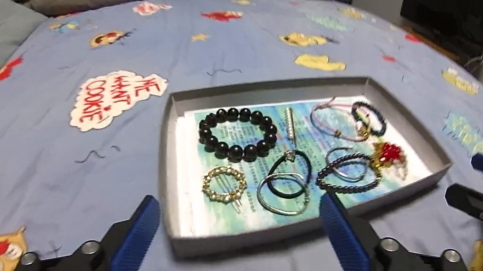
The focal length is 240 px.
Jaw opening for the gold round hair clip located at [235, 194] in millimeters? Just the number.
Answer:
40
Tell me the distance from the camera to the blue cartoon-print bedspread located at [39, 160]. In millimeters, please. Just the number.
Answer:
220
